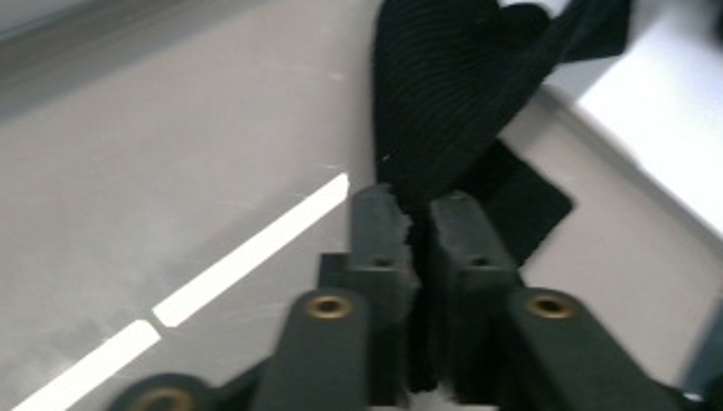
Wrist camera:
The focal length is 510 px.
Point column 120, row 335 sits 103mm from the camera.
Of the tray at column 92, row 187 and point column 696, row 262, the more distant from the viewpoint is point column 696, row 262.
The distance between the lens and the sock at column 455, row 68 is 142mm.
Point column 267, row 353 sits 109mm from the camera.
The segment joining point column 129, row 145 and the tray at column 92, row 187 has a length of 14mm.
